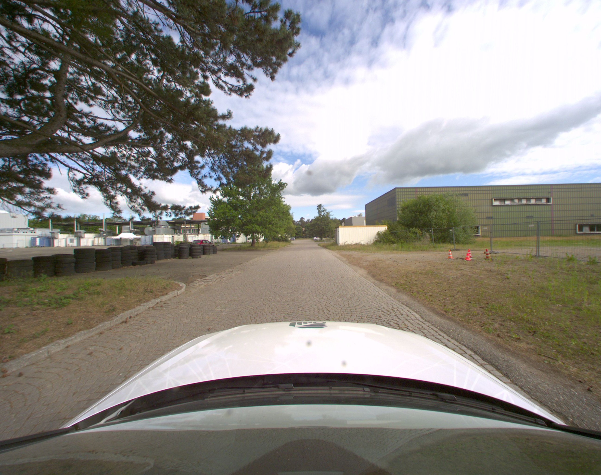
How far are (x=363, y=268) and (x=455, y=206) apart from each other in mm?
23176

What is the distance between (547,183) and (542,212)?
5.51 metres

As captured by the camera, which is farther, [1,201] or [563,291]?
[1,201]

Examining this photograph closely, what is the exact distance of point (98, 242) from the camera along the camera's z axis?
214ft

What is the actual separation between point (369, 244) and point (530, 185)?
129 feet

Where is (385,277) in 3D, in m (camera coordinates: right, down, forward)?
(2.93, 1.48, 8.14)

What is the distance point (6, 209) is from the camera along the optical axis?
21.2 feet

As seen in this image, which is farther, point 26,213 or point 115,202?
point 115,202

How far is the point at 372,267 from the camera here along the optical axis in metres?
10.8

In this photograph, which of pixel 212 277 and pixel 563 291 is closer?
pixel 563 291

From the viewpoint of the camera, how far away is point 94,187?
1014cm

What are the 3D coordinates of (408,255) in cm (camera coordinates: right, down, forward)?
(727, 136, 1574)

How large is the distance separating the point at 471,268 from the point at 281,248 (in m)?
25.3

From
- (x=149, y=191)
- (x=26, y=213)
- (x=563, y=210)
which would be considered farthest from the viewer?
(x=563, y=210)

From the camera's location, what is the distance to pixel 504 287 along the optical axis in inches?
246

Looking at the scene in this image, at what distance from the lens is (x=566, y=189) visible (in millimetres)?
42021

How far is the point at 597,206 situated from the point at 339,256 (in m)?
58.0

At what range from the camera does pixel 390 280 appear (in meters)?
7.51

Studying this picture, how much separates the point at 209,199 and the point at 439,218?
2930cm

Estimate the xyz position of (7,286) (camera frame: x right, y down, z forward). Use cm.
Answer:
(-681, 114, 516)

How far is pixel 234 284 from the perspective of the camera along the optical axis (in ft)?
24.6

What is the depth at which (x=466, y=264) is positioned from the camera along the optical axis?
10.6m

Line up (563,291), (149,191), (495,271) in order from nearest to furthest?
(563,291) < (495,271) < (149,191)
